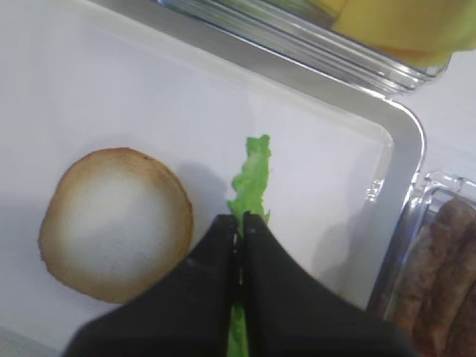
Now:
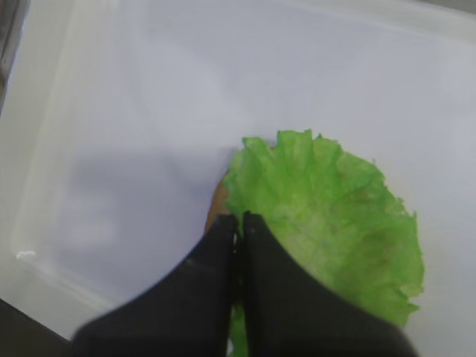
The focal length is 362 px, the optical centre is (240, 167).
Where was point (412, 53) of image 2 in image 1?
[214, 96]
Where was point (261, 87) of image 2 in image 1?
[107, 105]
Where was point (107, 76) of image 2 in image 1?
out of view
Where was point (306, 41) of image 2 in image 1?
[144, 76]
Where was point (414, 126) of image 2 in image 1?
[214, 143]
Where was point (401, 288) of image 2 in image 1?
hidden
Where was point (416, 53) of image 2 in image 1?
[217, 96]
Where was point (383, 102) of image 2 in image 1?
[195, 125]
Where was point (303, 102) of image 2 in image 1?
[139, 120]
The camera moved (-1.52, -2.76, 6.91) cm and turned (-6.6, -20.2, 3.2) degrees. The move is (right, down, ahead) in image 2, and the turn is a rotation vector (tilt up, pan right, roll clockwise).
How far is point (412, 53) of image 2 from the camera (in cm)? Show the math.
Match in image 1: (214, 96)
Lens distortion: small
Corrected for the turn = (214, 96) rotated by (6.6, 20.2, -3.2) degrees = (340, 46)
Disparity in x = 340 - 412 = -72 px
Pixels from centre = 340 - 240 = 100 px
Depth = (focal length · move right - pixels from centre · move ahead) / disparity = (362 · (-1.52) - 100 · 6.91) / (-72) = (-550.24 - 691) / (-72) = -1241.24 / (-72) = 17.2 cm
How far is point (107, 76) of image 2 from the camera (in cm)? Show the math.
Match in image 1: out of view, so can't triangulate
Depth ≈ 23.0 cm
